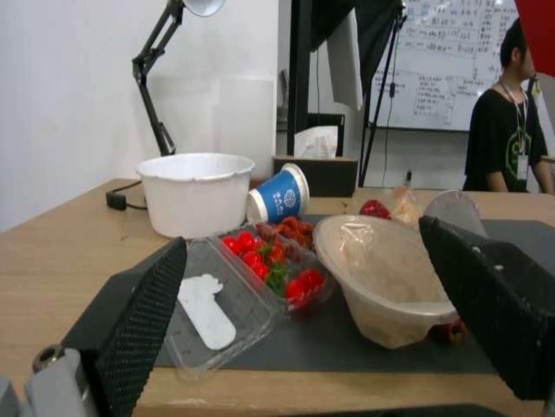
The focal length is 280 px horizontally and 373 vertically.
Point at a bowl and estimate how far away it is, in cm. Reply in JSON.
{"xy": [195, 191], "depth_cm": 45.9}
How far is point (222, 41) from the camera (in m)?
0.769
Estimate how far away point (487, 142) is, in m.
1.702
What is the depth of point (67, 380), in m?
0.060
